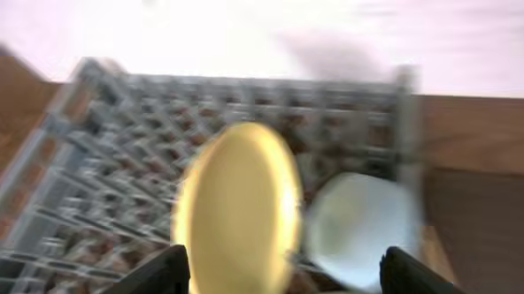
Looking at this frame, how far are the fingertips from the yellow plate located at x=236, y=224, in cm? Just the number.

17.8

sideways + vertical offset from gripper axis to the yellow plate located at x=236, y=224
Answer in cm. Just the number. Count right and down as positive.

(-4.4, 9.9)

